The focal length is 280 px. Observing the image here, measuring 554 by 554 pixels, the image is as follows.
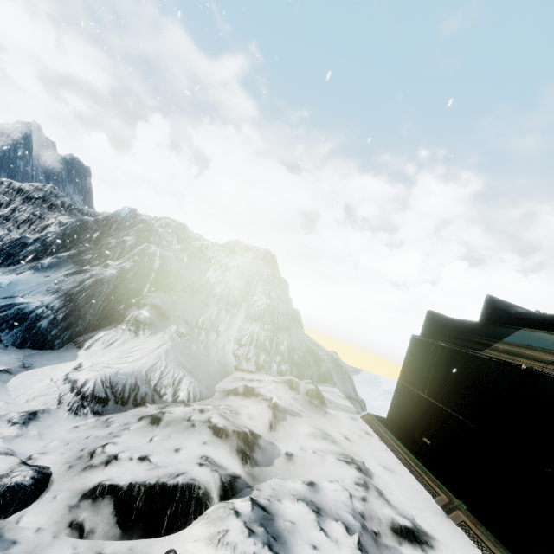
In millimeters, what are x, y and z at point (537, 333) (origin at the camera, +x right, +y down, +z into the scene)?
(5830, 1267, 6188)

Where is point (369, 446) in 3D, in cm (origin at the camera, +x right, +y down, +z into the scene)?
(219, 402, 659)

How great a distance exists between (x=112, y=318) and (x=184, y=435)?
19.1ft

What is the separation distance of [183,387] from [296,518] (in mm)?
4473

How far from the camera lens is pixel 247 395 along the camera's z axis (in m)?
6.92

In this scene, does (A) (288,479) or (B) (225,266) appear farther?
(B) (225,266)

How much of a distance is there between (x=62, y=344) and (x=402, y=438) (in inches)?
377

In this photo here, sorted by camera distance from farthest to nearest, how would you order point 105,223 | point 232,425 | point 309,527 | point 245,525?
1. point 105,223
2. point 232,425
3. point 309,527
4. point 245,525

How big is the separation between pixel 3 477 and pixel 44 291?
6.75 metres

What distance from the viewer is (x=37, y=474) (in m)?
3.65

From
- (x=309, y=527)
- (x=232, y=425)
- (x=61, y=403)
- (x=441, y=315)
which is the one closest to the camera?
(x=309, y=527)

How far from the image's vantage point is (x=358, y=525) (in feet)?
12.5

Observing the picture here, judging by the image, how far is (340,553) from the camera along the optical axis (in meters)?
2.96

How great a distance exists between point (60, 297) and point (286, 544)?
9.00 metres

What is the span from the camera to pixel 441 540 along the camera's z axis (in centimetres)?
409

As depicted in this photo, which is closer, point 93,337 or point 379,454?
point 379,454

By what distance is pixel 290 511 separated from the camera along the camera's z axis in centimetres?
357

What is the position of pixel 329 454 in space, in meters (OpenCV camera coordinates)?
(1.03, 3.47, 5.43)

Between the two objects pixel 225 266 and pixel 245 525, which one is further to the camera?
pixel 225 266

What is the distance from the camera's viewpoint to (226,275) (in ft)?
41.1

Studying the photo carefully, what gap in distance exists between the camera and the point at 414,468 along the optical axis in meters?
5.92

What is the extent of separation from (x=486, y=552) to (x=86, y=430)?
265 inches

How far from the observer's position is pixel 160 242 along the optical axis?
12.9 m
